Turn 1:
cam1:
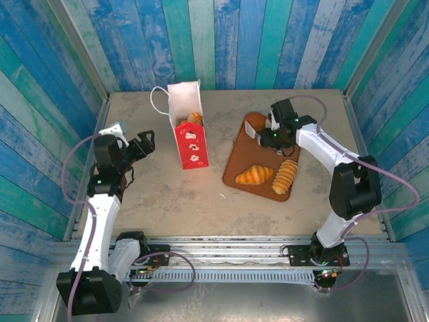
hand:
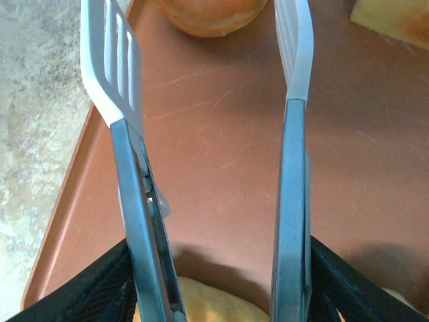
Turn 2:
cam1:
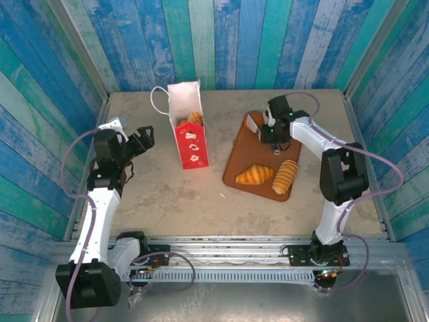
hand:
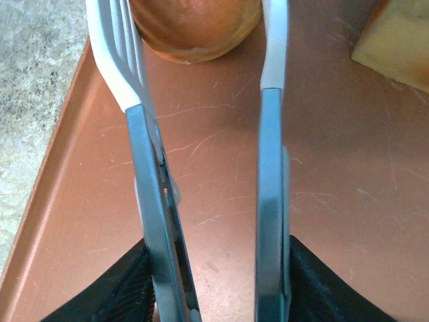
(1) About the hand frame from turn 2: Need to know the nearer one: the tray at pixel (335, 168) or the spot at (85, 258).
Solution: The tray at pixel (335, 168)
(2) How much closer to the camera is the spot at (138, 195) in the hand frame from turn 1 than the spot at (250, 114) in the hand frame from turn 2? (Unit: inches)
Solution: 2.9 inches
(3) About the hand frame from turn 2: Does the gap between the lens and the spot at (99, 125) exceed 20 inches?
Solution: No
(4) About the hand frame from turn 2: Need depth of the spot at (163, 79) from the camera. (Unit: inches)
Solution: Approx. 6.5 inches
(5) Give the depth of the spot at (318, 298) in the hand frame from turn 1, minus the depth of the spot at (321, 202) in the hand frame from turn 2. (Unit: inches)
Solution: -3.0 inches
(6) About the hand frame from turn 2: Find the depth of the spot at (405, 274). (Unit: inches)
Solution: Approx. 5.9 inches
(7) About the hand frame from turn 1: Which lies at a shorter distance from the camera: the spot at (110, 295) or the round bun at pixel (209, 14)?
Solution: The spot at (110, 295)
